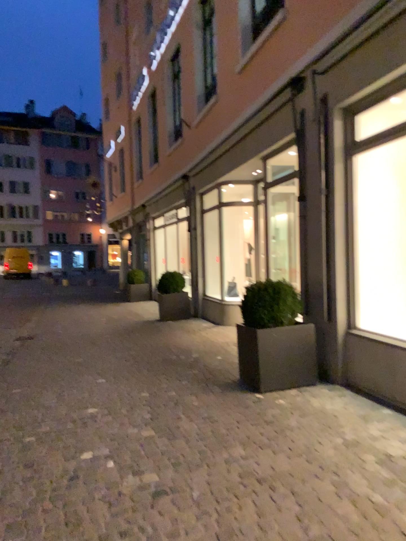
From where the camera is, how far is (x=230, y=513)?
2219 mm

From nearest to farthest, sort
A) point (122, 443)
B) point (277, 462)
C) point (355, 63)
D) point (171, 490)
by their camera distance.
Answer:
point (171, 490)
point (277, 462)
point (122, 443)
point (355, 63)

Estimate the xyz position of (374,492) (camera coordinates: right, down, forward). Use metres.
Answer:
(0.90, 1.19, 2.31)

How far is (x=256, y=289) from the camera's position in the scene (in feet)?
14.5

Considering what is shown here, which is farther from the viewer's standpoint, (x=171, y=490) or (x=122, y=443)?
(x=122, y=443)

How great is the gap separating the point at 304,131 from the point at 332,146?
538 mm

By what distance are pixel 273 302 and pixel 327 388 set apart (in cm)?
94

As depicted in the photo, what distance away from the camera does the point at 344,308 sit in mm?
4207

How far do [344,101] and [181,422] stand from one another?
3.11m

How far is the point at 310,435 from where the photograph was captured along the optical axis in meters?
3.06

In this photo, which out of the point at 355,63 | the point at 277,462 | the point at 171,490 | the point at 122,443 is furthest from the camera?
the point at 355,63

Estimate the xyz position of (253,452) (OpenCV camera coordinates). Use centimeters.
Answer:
(33, 121, 287)

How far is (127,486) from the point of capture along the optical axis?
8.36ft

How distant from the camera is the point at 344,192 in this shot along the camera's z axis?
4184 millimetres

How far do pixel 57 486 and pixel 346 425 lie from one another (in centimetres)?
201

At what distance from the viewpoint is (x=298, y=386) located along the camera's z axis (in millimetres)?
4219

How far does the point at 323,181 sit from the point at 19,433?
354 centimetres

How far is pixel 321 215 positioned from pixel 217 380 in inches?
78.2

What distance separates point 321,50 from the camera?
4078 mm

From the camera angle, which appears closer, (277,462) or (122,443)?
(277,462)

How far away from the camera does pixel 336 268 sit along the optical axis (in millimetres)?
4223

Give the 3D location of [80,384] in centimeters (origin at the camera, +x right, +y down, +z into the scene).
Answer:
(-129, 127, 469)
